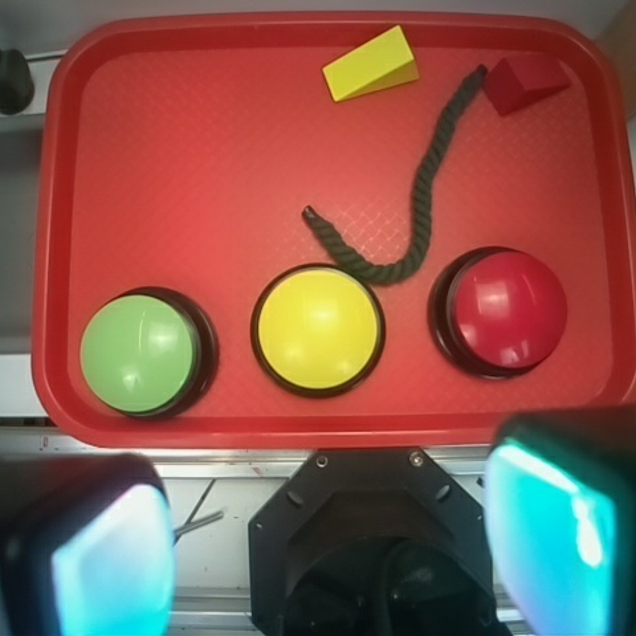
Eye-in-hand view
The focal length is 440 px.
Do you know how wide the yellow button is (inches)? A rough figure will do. ~3 inches
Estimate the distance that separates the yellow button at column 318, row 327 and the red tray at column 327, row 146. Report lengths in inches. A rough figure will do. ~5 inches
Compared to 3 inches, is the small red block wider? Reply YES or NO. NO
